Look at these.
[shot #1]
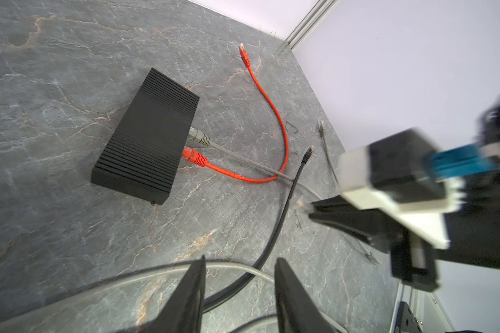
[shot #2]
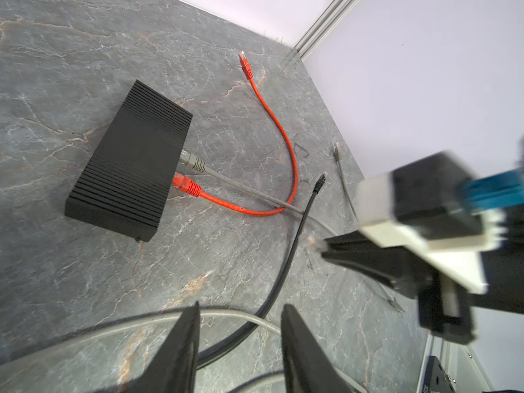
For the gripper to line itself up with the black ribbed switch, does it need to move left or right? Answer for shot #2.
left
